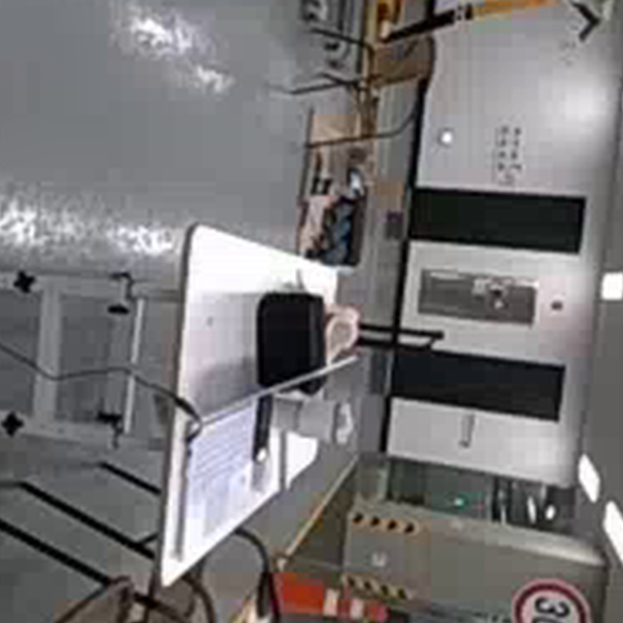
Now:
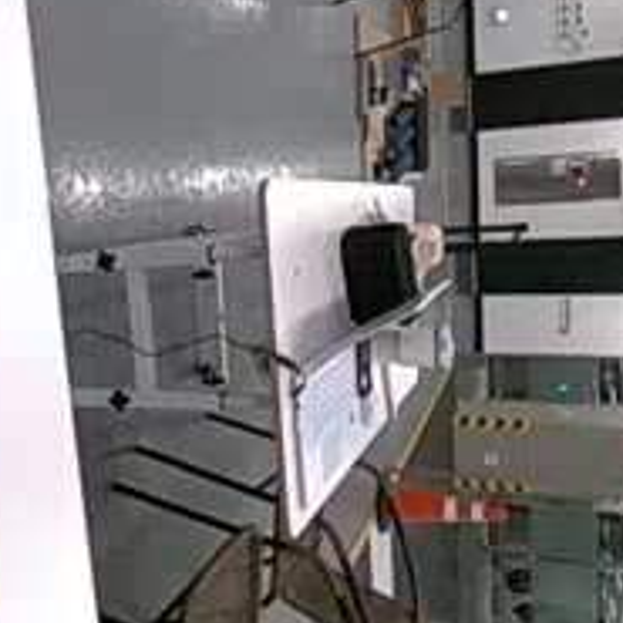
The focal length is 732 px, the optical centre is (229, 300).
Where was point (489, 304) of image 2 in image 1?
[398, 407]
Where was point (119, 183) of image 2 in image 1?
[53, 215]
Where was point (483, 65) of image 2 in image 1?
[423, 180]
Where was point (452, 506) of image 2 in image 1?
[334, 600]
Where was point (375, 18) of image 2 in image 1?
[329, 114]
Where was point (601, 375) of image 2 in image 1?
[494, 493]
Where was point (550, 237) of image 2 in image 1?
[463, 351]
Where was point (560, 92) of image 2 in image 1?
[490, 218]
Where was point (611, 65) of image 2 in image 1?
[538, 201]
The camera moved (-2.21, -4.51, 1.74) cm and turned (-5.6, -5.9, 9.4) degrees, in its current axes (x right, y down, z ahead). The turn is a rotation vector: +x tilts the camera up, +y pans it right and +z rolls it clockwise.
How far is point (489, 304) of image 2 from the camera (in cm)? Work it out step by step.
Match in image 1: (398, 407)
Lens distortion: small
Corrected for the turn = (398, 407) rotated by (5.6, 5.9, -9.4) degrees = (488, 301)
Parallax in y = 301 − 304 = -3 px, too small to triangulate
Depth ≈ 993.8 cm
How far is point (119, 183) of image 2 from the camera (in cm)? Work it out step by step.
Match in image 1: (53, 215)
Lens distortion: small
Corrected for the turn = (53, 215) rotated by (5.6, 5.9, -9.4) degrees = (112, 168)
Parallax in y = 168 − 183 = -15 px
Pixels from centre = 168 − 300 = -132 px
Depth = (focal length × move down − pixels from centre × move ahead) ÷ parallax = (732 × (-4.51) − (-132) × 1.74) ÷ (-15) = (-3301.32 − (-229.68)) ÷ (-15) = -3071.64 ÷ (-15) = 204.8 cm
